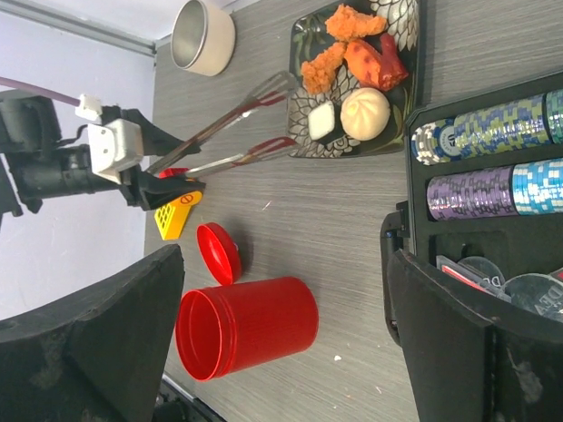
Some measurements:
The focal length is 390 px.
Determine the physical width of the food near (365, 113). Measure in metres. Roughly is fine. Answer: 0.05
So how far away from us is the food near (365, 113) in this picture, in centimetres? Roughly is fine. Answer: 43
